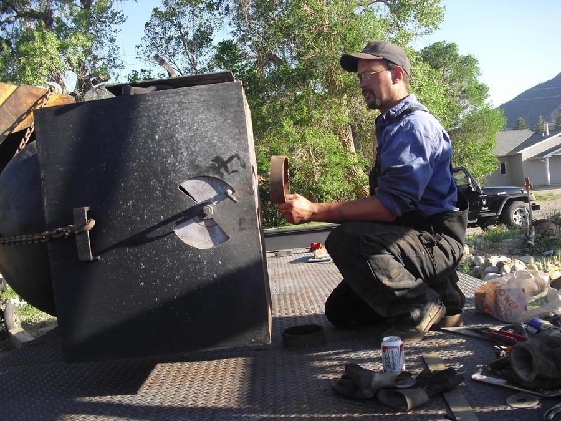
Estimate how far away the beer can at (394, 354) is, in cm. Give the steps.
Edge pixels: (391, 335), (394, 372)
True span ≈ 11.5 cm
Span in pixels = √((394 − 391)² + (372 − 335)²) = 37 px
Focal length ≈ 580 px
Distance = focal length × true span ÷ span in pixels = 580 × 11.5 ÷ 37 = 180.3 cm
